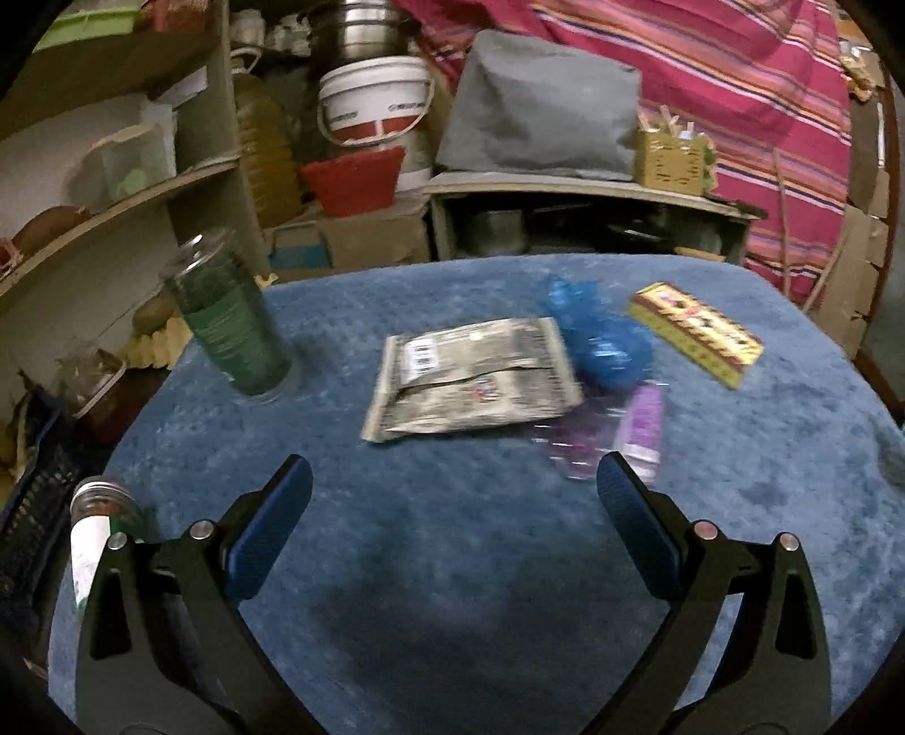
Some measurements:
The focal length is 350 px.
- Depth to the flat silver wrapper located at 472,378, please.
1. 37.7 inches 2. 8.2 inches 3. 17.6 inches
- 2
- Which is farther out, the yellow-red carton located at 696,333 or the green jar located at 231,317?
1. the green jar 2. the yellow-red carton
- 2
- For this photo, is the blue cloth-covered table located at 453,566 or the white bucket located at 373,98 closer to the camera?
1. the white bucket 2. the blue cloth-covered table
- 2
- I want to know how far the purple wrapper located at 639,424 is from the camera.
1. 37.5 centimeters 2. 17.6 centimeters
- 2
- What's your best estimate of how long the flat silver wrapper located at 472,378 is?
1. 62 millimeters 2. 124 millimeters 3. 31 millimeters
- 2
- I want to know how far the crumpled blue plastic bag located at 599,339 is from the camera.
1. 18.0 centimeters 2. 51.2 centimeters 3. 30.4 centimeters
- 1
